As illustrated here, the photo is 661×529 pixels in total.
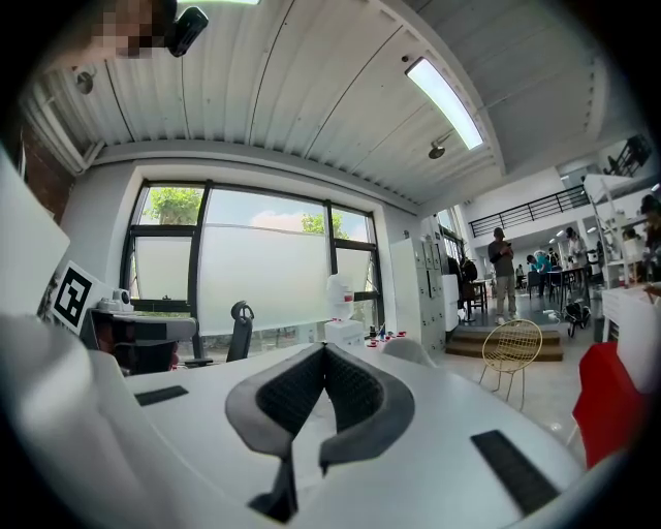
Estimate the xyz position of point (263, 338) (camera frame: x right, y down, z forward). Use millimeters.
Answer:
(-753, 845, 1656)

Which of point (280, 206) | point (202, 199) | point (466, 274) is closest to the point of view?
point (202, 199)

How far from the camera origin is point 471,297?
2.442 meters

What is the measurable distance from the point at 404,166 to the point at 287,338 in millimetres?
2789

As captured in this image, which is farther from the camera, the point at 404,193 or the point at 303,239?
the point at 404,193

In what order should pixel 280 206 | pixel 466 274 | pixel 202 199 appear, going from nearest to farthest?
pixel 202 199, pixel 280 206, pixel 466 274

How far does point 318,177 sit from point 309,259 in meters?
1.097

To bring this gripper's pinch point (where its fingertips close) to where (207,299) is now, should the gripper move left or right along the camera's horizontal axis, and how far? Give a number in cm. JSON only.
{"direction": "left", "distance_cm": 128.3}

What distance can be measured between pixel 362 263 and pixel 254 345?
1.902 m

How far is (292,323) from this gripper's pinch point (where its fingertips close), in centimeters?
189.2

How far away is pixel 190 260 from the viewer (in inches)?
51.50

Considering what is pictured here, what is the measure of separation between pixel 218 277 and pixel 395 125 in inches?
98.54

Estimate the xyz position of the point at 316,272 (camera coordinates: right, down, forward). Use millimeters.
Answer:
(-159, 84, 2066)

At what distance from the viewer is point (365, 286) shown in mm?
2471

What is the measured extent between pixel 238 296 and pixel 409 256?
7.249ft

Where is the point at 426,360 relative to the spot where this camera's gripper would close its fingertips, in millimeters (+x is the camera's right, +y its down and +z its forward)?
(638, 556, 720)

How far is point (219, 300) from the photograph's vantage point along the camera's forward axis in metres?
1.470

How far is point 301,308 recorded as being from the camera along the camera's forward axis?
1.904 meters

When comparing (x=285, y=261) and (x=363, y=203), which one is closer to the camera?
(x=285, y=261)

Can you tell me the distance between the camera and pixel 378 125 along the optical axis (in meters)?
1.272

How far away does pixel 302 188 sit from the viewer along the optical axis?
1.933 metres

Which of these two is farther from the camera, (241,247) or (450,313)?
(450,313)

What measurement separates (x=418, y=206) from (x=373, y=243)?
1.525 meters

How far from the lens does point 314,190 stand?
6.546 feet

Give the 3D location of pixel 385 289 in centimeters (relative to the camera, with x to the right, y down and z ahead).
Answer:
(90.2, 37.7, 236.9)

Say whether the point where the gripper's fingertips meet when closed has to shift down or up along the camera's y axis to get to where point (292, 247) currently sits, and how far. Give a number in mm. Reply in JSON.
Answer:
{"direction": "up", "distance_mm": 289}

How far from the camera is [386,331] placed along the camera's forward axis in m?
2.289
